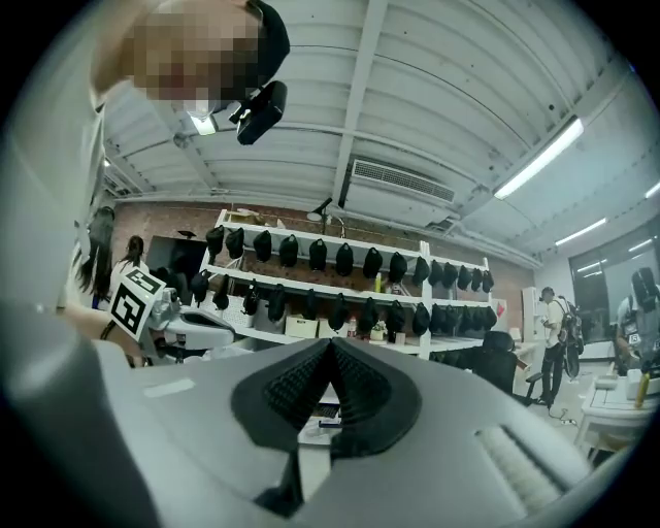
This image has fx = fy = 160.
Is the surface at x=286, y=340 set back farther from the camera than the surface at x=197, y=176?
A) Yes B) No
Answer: B)
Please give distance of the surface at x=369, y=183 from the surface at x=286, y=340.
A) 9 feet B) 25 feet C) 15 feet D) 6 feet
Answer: D)
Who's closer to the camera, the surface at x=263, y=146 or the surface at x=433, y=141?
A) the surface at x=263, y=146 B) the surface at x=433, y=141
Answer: B)
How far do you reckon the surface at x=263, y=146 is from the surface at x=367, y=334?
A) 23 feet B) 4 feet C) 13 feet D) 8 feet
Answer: D)
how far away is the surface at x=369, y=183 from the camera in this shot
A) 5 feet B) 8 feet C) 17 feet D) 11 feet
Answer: A)
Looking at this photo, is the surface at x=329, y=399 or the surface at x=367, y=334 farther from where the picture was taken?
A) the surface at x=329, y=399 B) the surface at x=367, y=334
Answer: B)
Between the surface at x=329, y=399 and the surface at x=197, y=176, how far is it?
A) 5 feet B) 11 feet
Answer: B)
